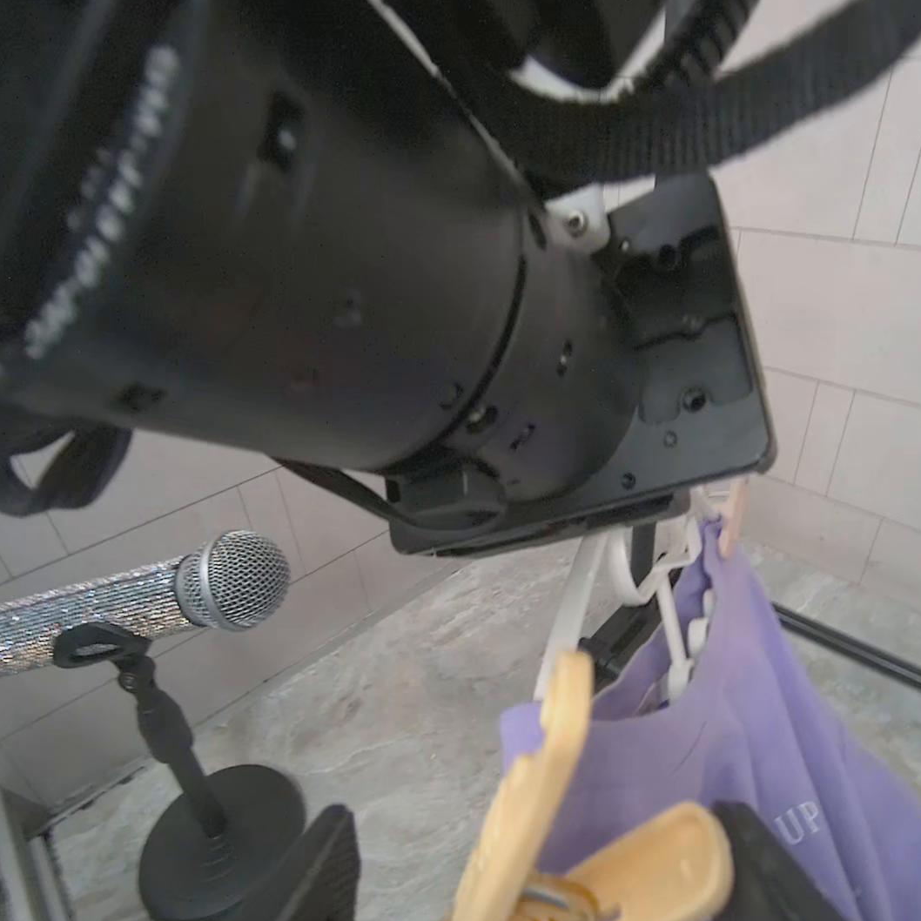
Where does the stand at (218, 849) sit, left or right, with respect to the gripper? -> left
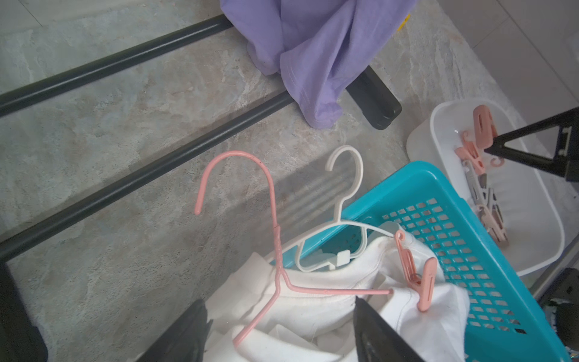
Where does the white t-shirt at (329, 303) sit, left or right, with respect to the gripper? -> right
